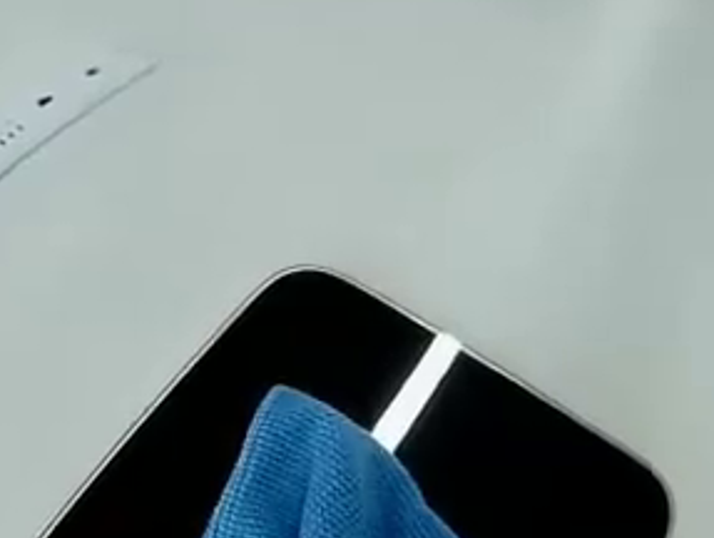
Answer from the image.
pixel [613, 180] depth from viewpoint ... 10 in
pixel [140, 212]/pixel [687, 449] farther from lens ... pixel [140, 212]
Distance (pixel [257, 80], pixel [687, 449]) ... 10 in
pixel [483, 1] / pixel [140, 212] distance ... 12 in
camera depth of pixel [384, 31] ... 12 in
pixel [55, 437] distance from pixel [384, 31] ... 11 in
